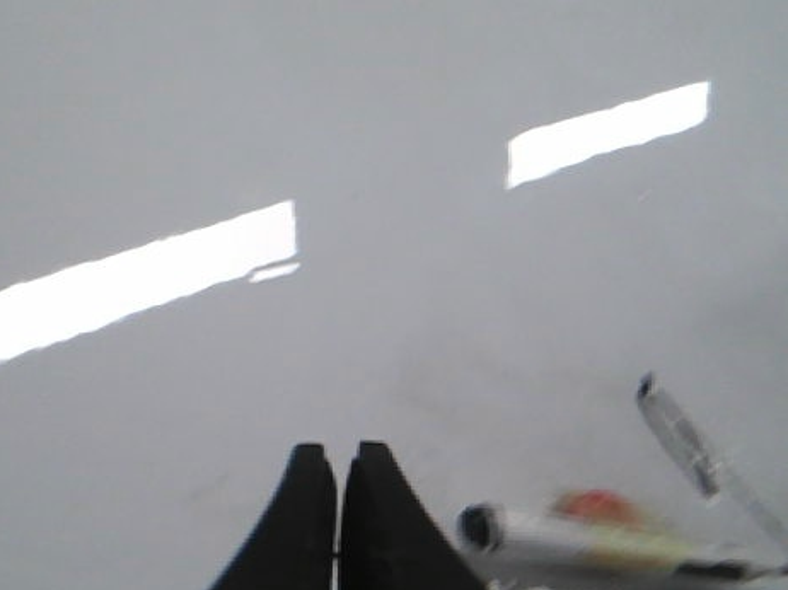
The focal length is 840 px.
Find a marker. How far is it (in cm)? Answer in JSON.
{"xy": [495, 529], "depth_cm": 31.7}
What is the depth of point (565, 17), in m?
0.48
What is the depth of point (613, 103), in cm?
45.9
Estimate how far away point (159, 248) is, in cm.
33.8
